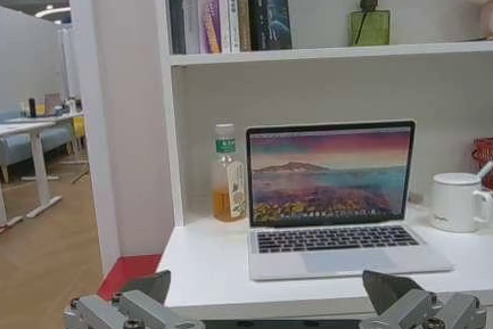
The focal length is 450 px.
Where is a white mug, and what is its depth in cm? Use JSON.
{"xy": [462, 206], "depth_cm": 81.0}
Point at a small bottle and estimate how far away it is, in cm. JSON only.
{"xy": [227, 171], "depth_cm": 92.3}
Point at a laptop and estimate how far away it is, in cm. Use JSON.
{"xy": [328, 183], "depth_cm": 83.0}
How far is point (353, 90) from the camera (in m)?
1.114
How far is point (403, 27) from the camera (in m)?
1.083
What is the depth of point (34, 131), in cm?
380.4
